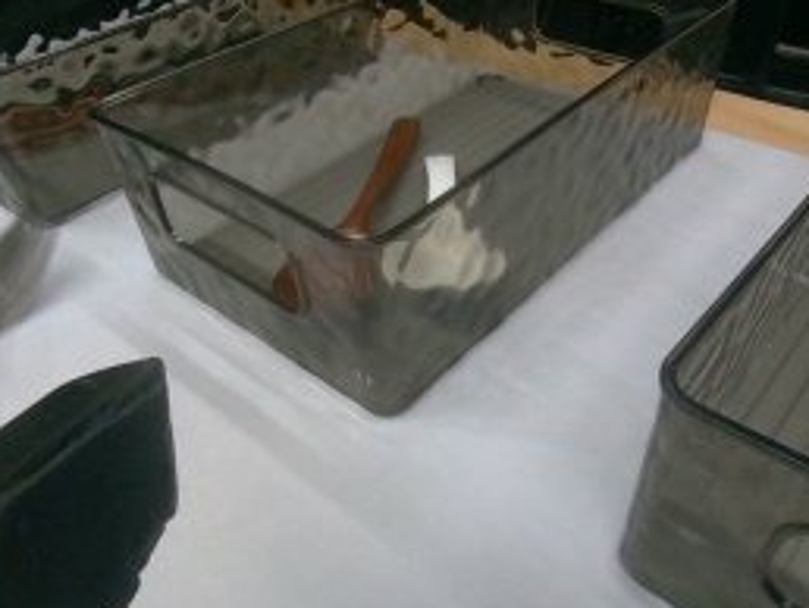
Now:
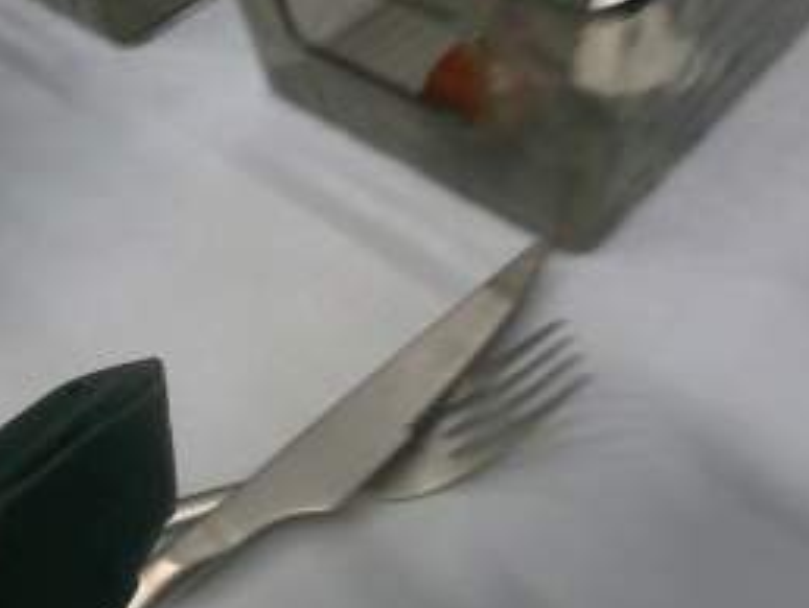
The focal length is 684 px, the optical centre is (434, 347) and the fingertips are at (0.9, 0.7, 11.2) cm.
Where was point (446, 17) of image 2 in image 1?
[270, 234]
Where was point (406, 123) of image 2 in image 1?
[252, 307]
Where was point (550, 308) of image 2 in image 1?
[357, 462]
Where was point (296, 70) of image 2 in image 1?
[174, 258]
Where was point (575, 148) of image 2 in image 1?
[366, 336]
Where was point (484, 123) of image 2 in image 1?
[304, 312]
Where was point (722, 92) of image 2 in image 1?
[516, 287]
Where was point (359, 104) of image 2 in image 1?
[220, 289]
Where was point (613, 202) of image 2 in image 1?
[414, 375]
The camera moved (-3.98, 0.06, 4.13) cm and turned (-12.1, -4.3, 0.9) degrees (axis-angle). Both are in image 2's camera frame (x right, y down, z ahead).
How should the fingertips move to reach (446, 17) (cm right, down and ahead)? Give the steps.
Same point in image 1: (270, 234)
Lens distortion: small
Corrected for the turn = (270, 234) rotated by (12.1, 4.3, -0.9) degrees = (313, 83)
Shift in x = 313 - 446 = -133 px
Pixels from centre = 313 - 434 = -121 px
Depth = (focal length * move right - pixels from centre * move ahead) / shift = (684 * (-3.98) - (-121) * 4.13) / (-133) = (-2722.32 - (-499.73)) / (-133) = -2222.59 / (-133) = 16.7 cm
Right of the camera = (x - centre x) * depth / focal length = (446 - 434) * 16.7 / 684 = 0.3 cm
Down from the camera = (y - centre y) * depth / focal length = (17 - 347) * 16.7 / 684 = -8.1 cm
From the fingertips = (right, down, depth) - fingertips = (0.3, -8.1, 16.7) - (0.9, 0.7, 11.2) = (-0.6, -8.8, 5.5) cm
Would closing now pinch that exact spot? no
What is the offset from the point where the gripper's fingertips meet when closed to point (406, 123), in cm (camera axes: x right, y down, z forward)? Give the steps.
Same point in image 1: (252, 307)
Lens distortion: small
Corrected for the turn = (252, 307) rotated by (12.1, 4.3, -0.9) degrees = (299, 163)
Shift in x = 299 - 406 = -107 px
Pixels from centre = 299 - 434 = -135 px
Depth = (focal length * move right - pixels from centre * move ahead) / shift = (684 * (-3.98) - (-135) * 4.13) / (-107) = (-2722.32 - (-557.55)) / (-107) = -2164.77 / (-107) = 20.2 cm
Right of the camera = (x - centre x) * depth / focal length = (406 - 434) * 20.2 / 684 = -0.8 cm
Down from the camera = (y - centre y) * depth / focal length = (123 - 347) * 20.2 / 684 = -6.6 cm
From the fingertips = (right, down, depth) - fingertips = (-0.8, -6.6, 20.2) - (0.9, 0.7, 11.2) = (-1.7, -7.3, 9.0) cm
Would closing now pinch that exact spot? no
